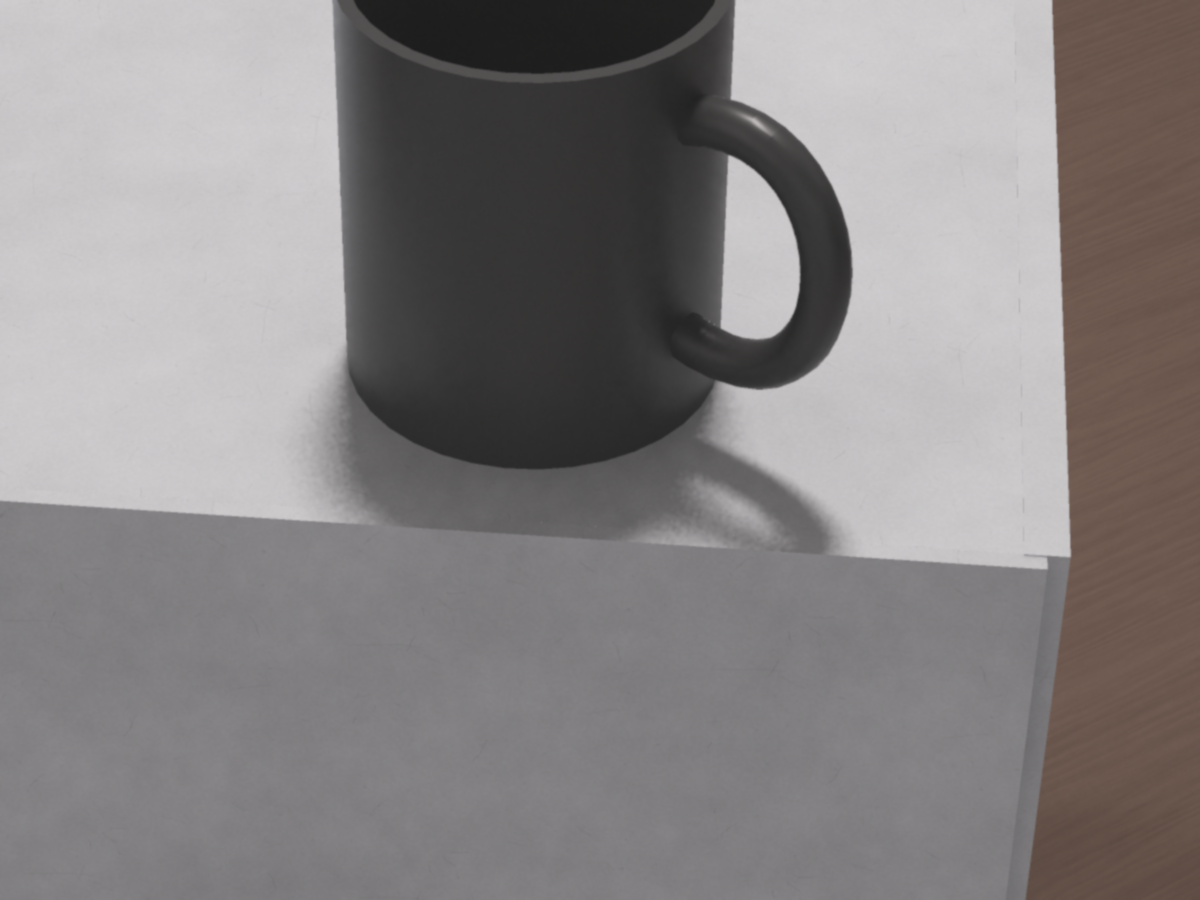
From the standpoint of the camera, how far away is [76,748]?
0.709 m

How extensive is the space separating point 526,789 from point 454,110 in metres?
0.154

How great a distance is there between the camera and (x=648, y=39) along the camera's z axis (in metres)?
0.692

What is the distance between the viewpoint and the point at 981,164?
0.764 meters

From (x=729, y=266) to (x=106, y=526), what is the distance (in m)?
0.149

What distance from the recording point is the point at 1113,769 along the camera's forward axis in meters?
1.230

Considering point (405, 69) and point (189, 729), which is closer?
point (405, 69)

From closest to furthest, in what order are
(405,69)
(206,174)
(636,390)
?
(405,69), (636,390), (206,174)

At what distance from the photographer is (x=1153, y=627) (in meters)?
1.290

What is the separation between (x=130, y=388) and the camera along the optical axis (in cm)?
69.7

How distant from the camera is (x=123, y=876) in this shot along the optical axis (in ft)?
2.403

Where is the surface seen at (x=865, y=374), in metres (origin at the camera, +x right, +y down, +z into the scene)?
(0.055, -0.016, 0.704)

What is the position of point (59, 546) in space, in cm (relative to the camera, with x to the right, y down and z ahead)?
(-10.7, 1.9, 67.5)

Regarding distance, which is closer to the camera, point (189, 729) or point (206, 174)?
point (189, 729)

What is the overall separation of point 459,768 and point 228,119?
167 millimetres

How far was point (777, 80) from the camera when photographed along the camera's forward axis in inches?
31.10

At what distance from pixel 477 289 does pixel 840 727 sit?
0.386ft

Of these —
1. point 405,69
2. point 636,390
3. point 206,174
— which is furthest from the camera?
point 206,174

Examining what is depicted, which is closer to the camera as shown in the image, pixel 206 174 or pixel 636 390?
pixel 636 390

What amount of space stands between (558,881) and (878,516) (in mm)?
114

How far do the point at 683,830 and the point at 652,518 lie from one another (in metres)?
0.078

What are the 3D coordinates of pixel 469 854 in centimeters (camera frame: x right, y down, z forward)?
(-2.7, 8.5, 71.9)

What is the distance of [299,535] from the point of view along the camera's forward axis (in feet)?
2.190
